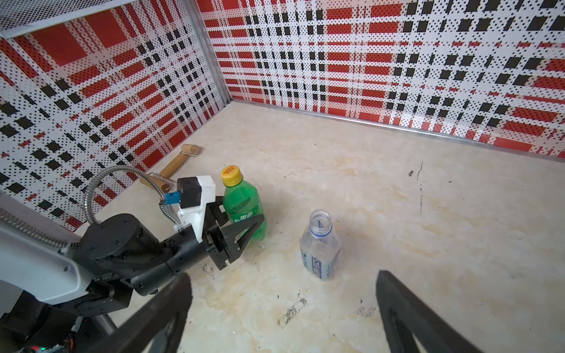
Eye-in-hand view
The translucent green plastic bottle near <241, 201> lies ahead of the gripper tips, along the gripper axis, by 23.9 centimeters.
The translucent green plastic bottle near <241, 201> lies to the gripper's left.
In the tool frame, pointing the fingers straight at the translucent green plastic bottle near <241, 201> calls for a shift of 8.1 centimeters left and 11.7 centimeters down.
